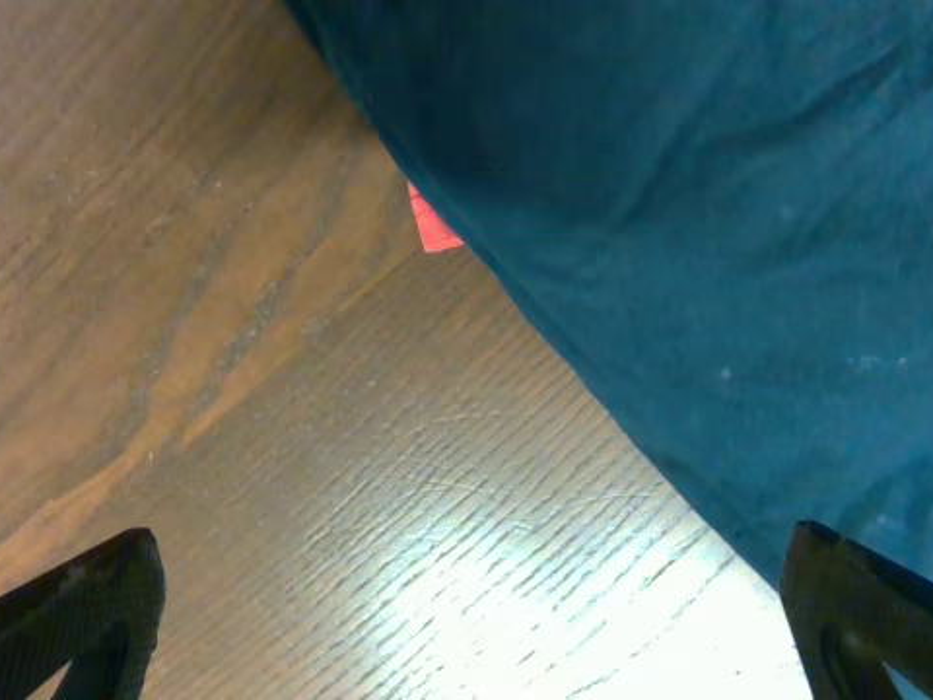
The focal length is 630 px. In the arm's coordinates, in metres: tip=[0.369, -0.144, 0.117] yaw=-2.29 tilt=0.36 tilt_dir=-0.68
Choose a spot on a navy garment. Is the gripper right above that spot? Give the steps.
Navy garment: pixel (759, 185)
Where the gripper would land: (474, 422)
Gap right in the image ≈ 0.091 m
Gap up in the image ≈ 0.080 m
Image right, in the arm's axes = (cos(yaw), sin(yaw)) = (cos(-2.29), sin(-2.29)) = (-0.659, -0.752)
Image up, in the arm's axes = (-sin(yaw), cos(yaw)) = (0.752, -0.659)
Move = gap right * image right + gap up * image up = 0.091 * (-0.659, -0.752) + 0.080 * (0.752, -0.659) = (0.000, -0.121) m
Target = tip + move = (0.369, -0.144) + (0.000, -0.121) = (0.369, -0.265) m
Distance to move = sqrt(0.000^2 + (-0.121)^2) = 0.121 m
Lined up (within 0.02 m)? 0.121 >= 0.02, so no
